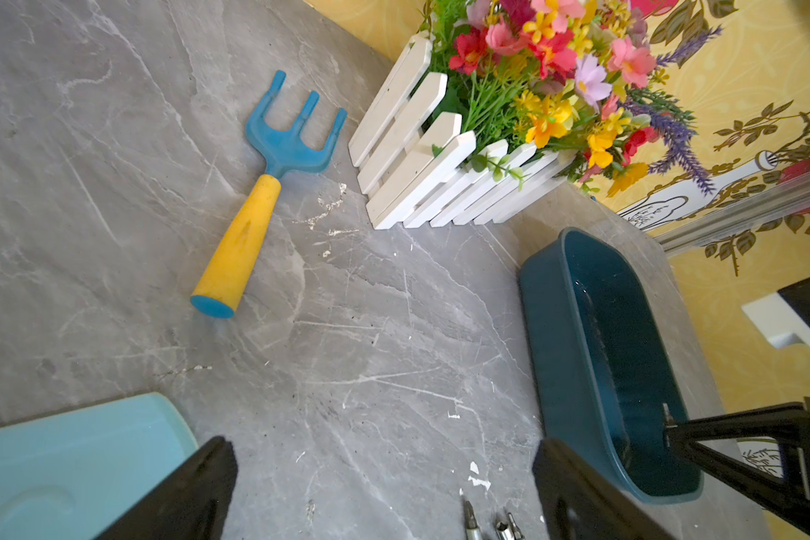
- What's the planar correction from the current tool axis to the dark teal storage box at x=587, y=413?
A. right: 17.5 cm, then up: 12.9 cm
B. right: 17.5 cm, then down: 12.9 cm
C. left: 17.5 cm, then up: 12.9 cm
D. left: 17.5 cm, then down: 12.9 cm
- B
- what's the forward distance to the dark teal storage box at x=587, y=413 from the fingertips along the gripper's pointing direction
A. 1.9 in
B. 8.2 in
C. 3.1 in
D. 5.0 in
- D
